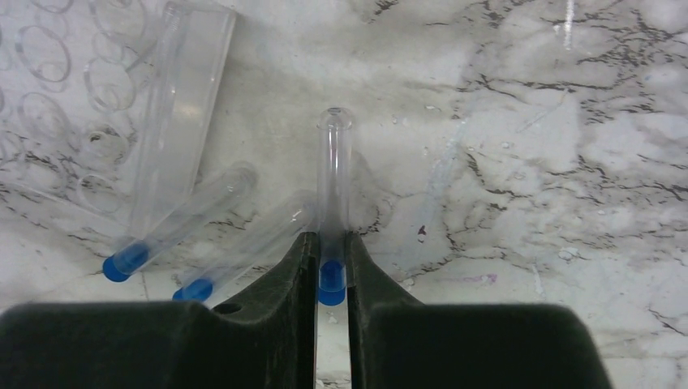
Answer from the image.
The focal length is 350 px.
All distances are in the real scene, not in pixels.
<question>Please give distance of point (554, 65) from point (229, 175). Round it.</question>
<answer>12 cm</answer>
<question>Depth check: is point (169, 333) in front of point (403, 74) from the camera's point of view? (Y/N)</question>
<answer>Y</answer>
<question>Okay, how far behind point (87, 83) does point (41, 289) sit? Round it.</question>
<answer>5 cm</answer>
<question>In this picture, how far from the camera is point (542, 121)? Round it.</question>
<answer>12 cm</answer>
